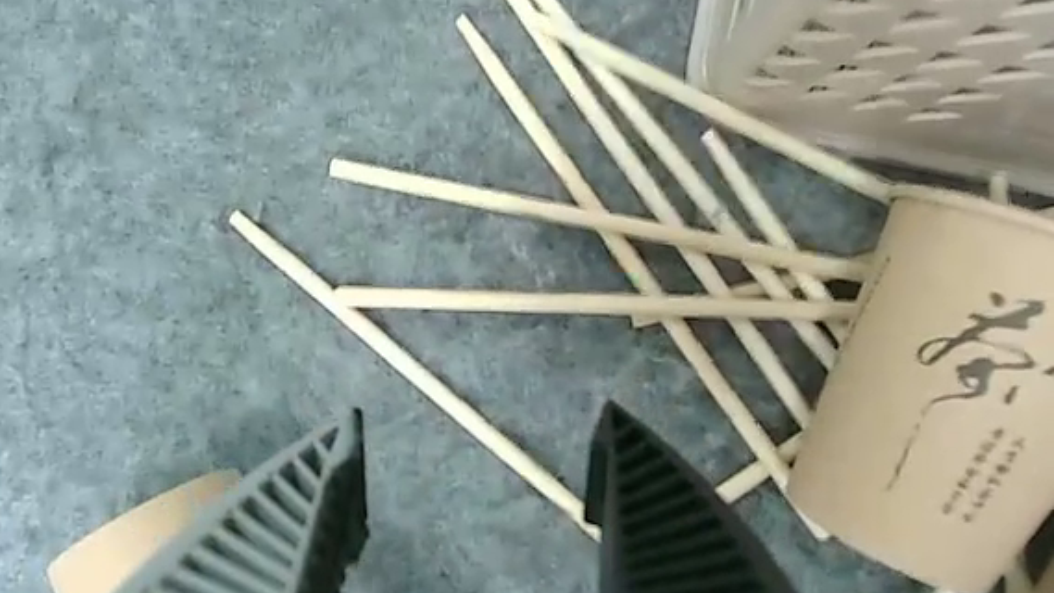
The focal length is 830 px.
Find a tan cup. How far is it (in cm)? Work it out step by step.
Position in the image: (925, 462)
Opposite edges: (893, 568), (1023, 212)
Apparent span = √((1023 − 893)² + (568 − 212)²) = 379 px
Actual span ≈ 8.1 cm
Distance = focal length × actual span / apparent span = 830 × 8.1 / 379 = 17.7 cm
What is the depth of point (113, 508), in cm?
24.3
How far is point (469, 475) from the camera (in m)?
0.243
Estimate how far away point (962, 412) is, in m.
0.179
